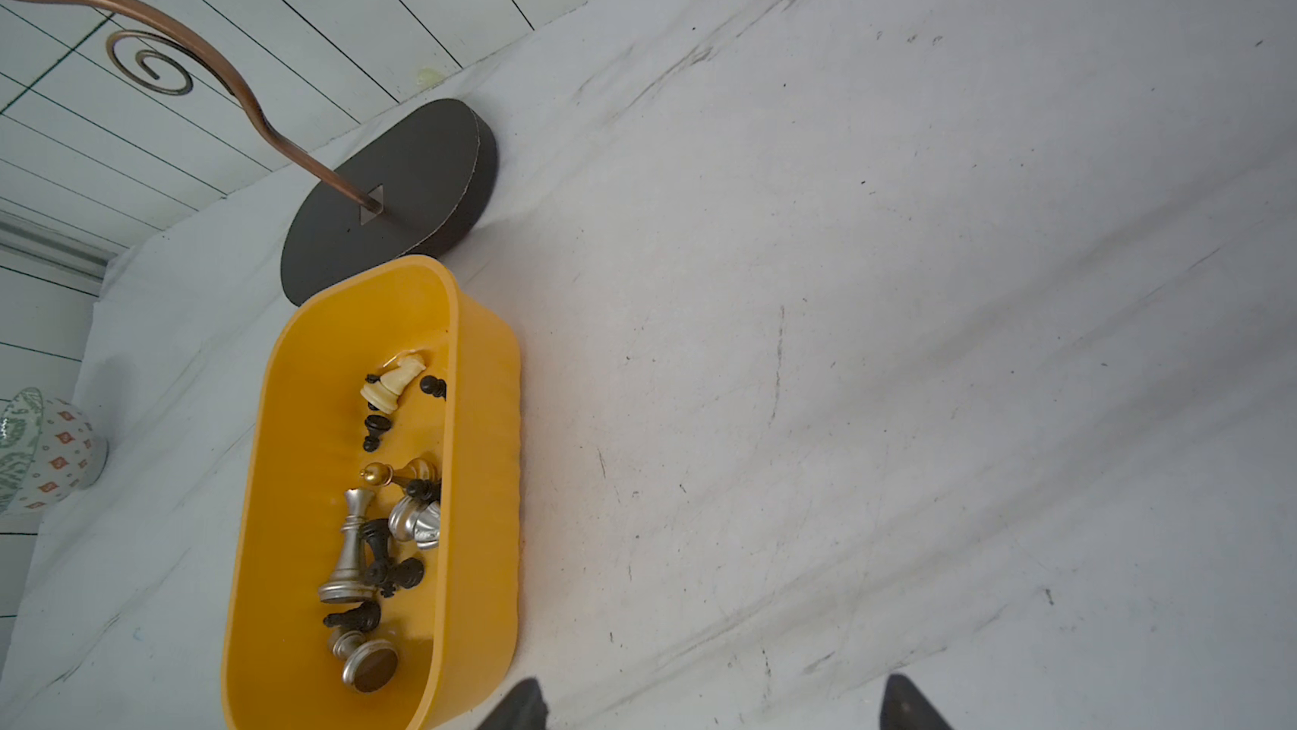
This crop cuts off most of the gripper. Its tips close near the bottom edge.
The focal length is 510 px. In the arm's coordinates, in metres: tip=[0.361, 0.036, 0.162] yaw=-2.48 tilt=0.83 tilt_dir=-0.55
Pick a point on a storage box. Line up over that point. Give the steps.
Storage box: at (481, 513)
Going straight down, the gripper lands at: (828, 640)
Error right in the image ≈ -0.166 m
Error up in the image ≈ 0.053 m
Image right, in the arm's axes = (cos(yaw), sin(yaw)) = (cos(-2.48), sin(-2.48)) = (-0.789, -0.614)
Image up, in the arm's axes = (-sin(yaw), cos(yaw)) = (0.614, -0.789)
Move = error right × image right + error up × image up = -0.166 × (-0.789, -0.614) + 0.053 × (0.614, -0.789) = (0.164, 0.060) m
New position = tip + move = (0.361, 0.036) + (0.164, 0.060) = (0.525, 0.096) m
Distance to move = √(0.164² + 0.060²) = 0.175 m
Lined up to begin with (within 0.02 m)? 0.175 ≥ 0.02, so no
